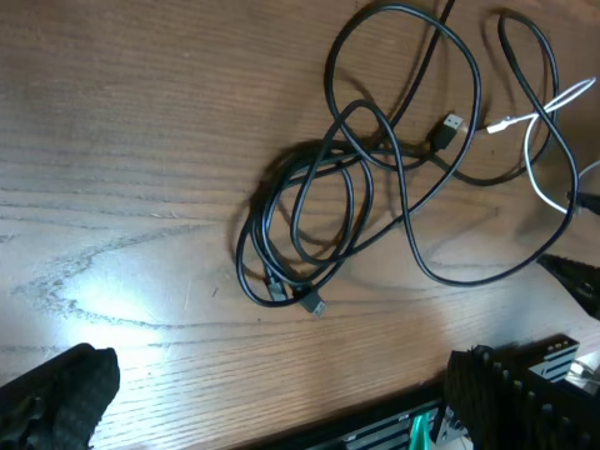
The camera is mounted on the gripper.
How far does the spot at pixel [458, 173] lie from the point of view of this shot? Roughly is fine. 14in
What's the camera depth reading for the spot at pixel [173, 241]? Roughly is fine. 10in
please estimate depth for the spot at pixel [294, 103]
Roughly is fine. 10in
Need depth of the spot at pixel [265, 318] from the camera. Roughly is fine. 12in
